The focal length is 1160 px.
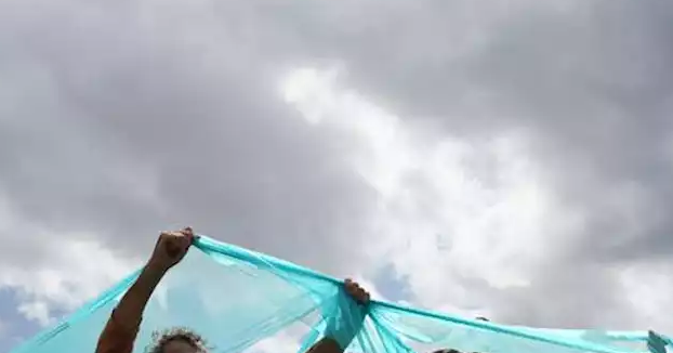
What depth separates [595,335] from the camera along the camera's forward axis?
550cm

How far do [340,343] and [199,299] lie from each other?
811 millimetres

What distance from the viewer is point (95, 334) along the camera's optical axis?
5701mm

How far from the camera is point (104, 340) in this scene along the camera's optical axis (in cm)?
396

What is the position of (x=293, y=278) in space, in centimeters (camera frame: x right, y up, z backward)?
(-20, -49, -553)

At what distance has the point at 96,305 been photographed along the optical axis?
18.6 feet

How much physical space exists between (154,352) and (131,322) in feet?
1.57

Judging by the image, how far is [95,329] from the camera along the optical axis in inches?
224

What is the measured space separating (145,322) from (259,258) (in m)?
0.61

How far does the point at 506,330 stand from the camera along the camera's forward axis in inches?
216

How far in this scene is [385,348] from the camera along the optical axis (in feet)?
18.6

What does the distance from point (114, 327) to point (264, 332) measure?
1788mm

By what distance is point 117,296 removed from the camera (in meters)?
5.65

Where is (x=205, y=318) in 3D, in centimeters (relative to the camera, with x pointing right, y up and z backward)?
(-63, -69, -558)

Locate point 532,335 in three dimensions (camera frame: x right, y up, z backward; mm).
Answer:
(934, -756, -5479)

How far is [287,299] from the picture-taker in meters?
5.62
